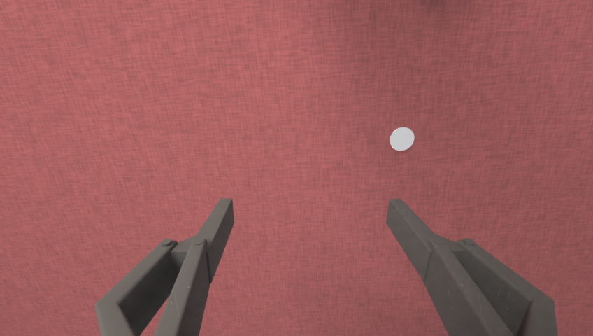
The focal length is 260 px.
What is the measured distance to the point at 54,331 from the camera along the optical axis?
359 mm

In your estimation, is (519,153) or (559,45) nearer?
(559,45)

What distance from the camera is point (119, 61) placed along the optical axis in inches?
9.30

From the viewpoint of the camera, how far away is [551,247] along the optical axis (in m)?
0.292

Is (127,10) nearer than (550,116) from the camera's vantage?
Yes

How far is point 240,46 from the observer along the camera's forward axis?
22.9 centimetres

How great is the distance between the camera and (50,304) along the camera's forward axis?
1.123ft

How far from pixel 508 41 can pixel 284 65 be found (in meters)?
0.191

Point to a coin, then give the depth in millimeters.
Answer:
(401, 138), 252 millimeters

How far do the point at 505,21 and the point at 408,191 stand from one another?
0.166 metres

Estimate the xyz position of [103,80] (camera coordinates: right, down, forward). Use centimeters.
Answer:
(-17.8, -8.1, 24.2)

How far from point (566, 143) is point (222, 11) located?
0.340 m

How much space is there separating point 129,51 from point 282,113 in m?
0.145

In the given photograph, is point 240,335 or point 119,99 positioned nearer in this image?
point 119,99

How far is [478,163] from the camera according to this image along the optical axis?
0.260m

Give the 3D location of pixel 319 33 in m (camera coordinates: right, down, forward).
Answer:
(0.019, -0.115, 0.224)

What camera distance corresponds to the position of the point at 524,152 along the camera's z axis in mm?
255

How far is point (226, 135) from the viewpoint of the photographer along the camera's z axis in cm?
25.7
